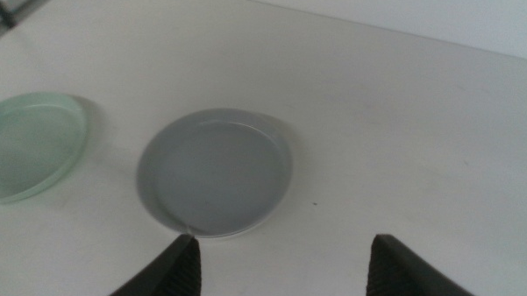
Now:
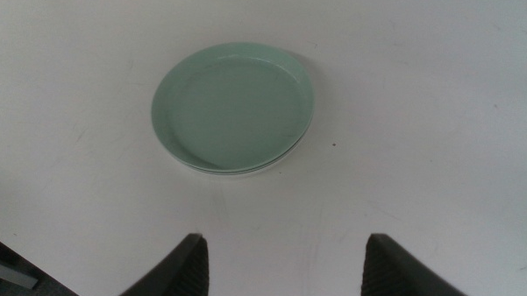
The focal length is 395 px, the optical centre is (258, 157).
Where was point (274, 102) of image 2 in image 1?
[255, 163]
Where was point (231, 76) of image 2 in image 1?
[214, 139]
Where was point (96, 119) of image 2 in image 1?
[81, 185]
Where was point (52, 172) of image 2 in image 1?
[35, 240]
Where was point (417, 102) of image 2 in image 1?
[392, 160]
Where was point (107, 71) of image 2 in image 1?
[93, 137]
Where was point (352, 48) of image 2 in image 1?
[328, 110]
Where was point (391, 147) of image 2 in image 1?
[370, 205]
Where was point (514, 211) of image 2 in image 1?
[491, 266]
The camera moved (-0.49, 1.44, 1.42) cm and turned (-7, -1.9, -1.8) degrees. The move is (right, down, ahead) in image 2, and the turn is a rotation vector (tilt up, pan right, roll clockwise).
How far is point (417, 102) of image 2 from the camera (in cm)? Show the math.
In image 1: (392, 160)
Lens distortion: small
Corrected for the turn = (392, 160) rotated by (7, 1.9, 1.8) degrees = (408, 116)
Disparity in y = 116 - 102 = 14 px
Pixels from centre = 116 - 157 = -41 px
Depth = (focal length * move down - pixels from centre * move ahead) / disparity = (395 * 1.44 - (-41) * 1.42) / 14 = (568.8 - (-58.22)) / 14 = 627.02 / 14 = 44.8 cm
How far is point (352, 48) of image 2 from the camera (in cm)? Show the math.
In image 1: (328, 110)
Lens distortion: small
Corrected for the turn = (328, 110) rotated by (7, 1.9, 1.8) degrees = (346, 62)
Disparity in y = 62 - 48 = 14 px
Pixels from centre = 62 - 157 = -95 px
Depth = (focal length * move down - pixels from centre * move ahead) / disparity = (395 * 1.44 - (-95) * 1.42) / 14 = (568.8 - (-134.9)) / 14 = 703.7 / 14 = 50.3 cm
